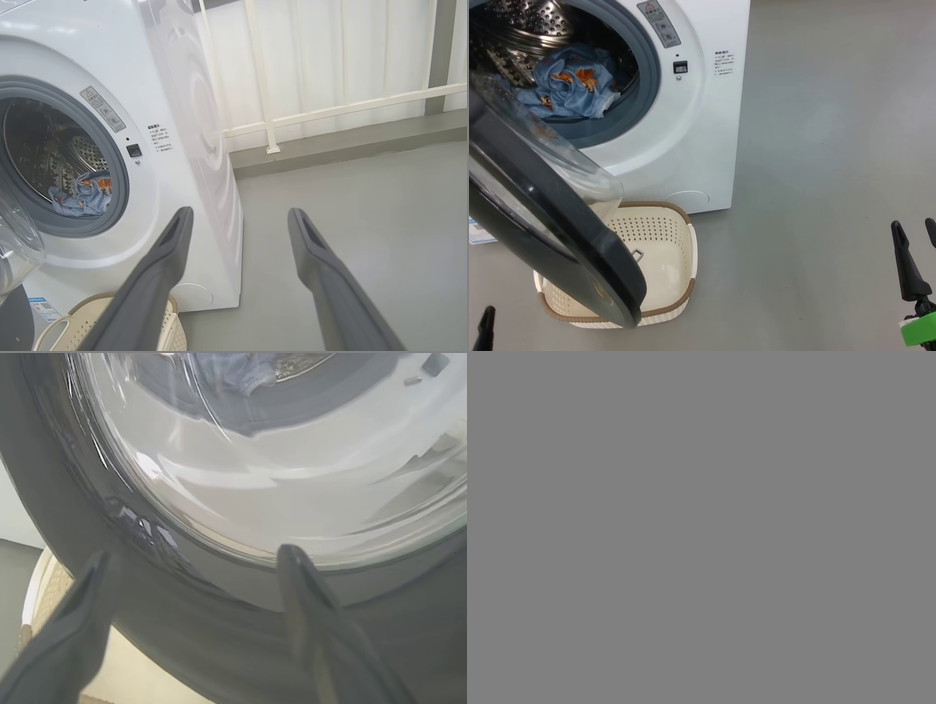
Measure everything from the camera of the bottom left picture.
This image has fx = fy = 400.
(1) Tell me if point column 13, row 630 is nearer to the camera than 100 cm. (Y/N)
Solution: Y
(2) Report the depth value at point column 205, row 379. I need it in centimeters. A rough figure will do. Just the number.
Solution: 46
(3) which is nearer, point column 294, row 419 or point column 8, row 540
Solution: point column 294, row 419
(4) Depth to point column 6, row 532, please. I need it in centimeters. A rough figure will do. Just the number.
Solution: 53
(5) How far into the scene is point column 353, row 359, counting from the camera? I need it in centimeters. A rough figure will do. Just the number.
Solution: 43
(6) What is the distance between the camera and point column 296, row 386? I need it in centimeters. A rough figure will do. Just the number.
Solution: 46
